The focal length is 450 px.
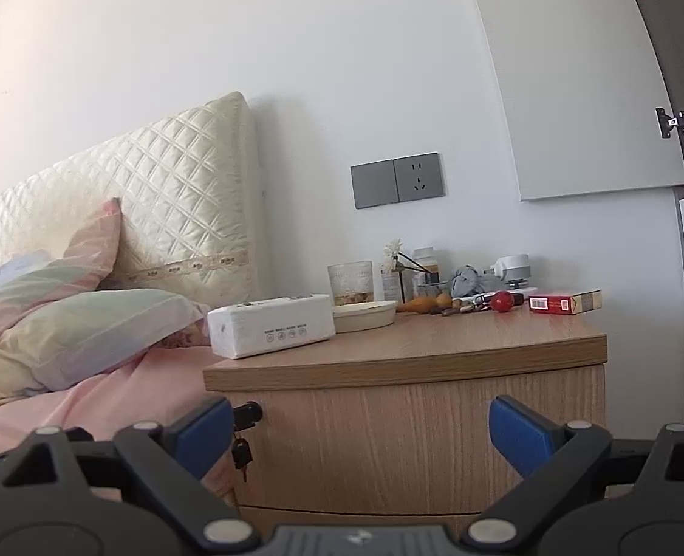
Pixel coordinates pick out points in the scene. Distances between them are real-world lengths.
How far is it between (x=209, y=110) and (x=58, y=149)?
23.99 inches

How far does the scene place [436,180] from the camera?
2.720 ft

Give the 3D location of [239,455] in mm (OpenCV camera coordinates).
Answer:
(-107, 181, 432)

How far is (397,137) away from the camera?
846 mm

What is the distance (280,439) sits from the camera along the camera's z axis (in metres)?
0.45

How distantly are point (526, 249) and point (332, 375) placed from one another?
532 millimetres

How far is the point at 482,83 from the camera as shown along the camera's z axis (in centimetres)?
79.1

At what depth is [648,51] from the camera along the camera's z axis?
2.164 ft

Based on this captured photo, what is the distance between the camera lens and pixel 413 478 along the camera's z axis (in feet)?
1.33

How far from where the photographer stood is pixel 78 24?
42.01 inches

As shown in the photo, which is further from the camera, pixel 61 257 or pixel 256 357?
pixel 61 257

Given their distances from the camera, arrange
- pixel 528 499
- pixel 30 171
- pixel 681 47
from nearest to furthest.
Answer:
pixel 528 499
pixel 681 47
pixel 30 171

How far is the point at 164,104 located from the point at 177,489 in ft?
3.62

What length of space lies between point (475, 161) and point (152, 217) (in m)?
0.64

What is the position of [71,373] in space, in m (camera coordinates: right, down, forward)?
(-0.351, 0.120, 0.501)

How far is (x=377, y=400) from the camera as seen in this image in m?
0.41

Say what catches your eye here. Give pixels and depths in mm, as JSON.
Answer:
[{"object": "white tissue pack", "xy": [271, 334], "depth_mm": 515}, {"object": "wooden nightstand", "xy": [415, 355], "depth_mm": 391}, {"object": "red ball", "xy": [503, 301], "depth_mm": 585}, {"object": "lock", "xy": [248, 416], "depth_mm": 441}, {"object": "red box", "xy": [564, 302], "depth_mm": 475}, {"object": "wall socket", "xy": [398, 179], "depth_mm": 848}]

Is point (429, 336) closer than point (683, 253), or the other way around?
point (429, 336)
